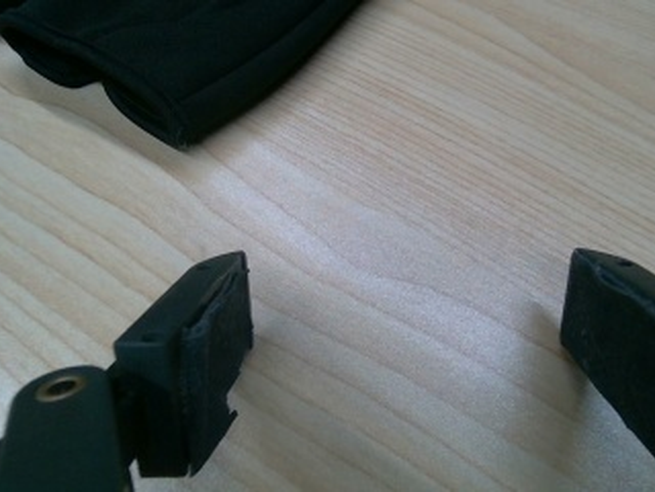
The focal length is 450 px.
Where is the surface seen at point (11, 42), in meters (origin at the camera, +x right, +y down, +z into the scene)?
(-0.099, -0.064, 0.149)

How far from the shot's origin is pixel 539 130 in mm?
133

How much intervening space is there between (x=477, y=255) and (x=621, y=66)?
0.094m

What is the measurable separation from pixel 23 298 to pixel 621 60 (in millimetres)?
196

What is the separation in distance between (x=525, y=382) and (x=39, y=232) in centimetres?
13.1

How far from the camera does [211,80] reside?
13.0cm

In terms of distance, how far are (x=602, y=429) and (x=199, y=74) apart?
0.136 metres

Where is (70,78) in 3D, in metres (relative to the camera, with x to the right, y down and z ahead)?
(-0.083, -0.054, 0.151)

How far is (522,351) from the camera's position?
0.100 m

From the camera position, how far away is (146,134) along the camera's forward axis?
0.468 feet

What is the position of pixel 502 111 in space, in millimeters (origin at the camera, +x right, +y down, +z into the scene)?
(56, -43, 138)

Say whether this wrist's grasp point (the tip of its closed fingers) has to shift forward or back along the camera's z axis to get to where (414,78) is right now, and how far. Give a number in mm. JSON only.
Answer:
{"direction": "forward", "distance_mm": 36}

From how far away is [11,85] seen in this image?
158 millimetres

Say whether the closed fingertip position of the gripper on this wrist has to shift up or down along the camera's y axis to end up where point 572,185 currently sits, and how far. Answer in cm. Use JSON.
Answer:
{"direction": "up", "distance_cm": 2.4}

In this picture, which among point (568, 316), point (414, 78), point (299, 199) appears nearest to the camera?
point (568, 316)

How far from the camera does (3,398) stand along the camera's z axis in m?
0.106

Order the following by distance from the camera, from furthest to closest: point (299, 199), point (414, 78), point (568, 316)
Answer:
point (414, 78) > point (299, 199) > point (568, 316)

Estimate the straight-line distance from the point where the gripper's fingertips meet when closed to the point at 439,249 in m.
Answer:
0.012

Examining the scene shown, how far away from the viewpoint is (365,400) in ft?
0.322

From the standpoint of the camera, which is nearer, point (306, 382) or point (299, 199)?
point (306, 382)

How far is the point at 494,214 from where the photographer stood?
119 millimetres

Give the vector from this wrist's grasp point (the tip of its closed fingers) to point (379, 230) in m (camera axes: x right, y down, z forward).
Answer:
(-0.005, -0.011, 0.008)

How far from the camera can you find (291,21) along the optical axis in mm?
144

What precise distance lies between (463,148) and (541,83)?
4.1 centimetres

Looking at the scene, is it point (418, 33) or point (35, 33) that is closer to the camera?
point (35, 33)

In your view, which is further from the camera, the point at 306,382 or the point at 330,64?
the point at 330,64

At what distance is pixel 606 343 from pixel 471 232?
0.049 metres
